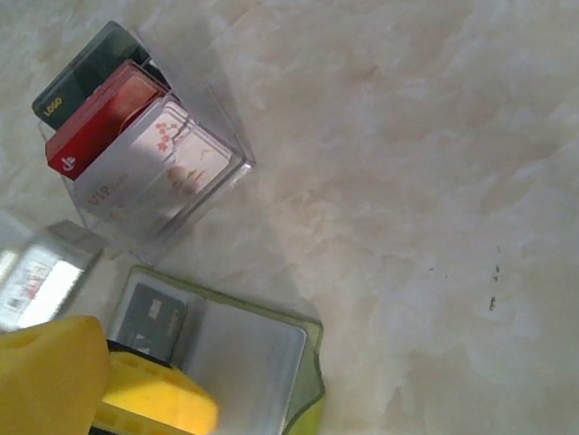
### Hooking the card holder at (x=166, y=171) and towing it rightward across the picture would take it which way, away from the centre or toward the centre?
toward the centre

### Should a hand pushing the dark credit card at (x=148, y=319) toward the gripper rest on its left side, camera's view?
yes

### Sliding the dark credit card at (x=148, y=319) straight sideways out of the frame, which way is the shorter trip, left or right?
left

